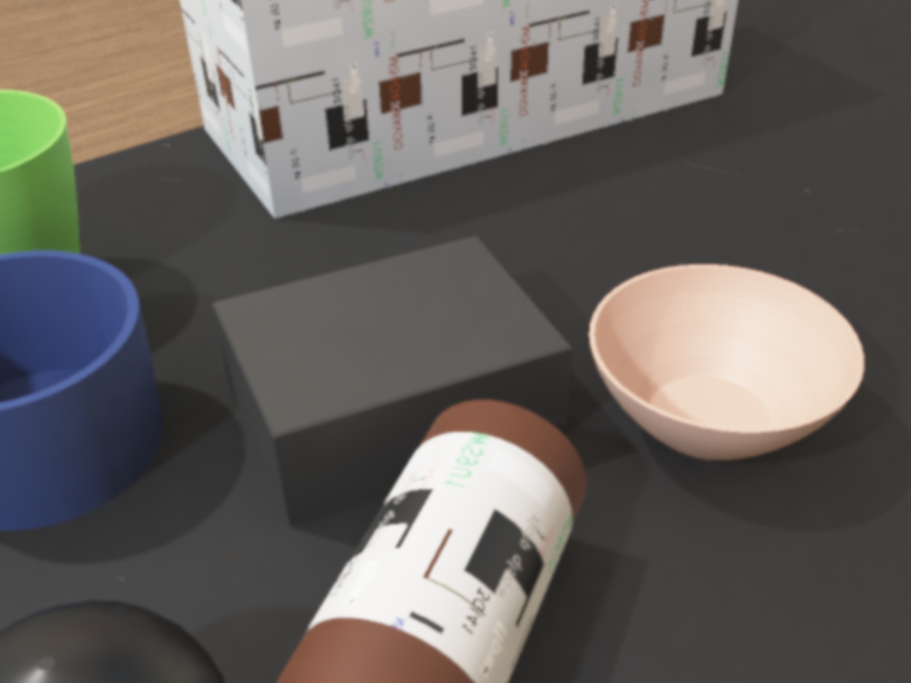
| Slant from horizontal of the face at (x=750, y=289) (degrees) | 68 degrees |
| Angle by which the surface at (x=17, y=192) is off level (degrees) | 84 degrees |
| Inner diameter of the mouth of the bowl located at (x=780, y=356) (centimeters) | 8.6 cm |
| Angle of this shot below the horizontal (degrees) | 38 degrees |
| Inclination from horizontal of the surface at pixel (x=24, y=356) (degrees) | 86 degrees |
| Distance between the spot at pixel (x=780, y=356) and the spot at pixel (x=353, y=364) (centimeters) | 15.5 cm |
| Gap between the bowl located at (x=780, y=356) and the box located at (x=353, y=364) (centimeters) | 0.7 cm |
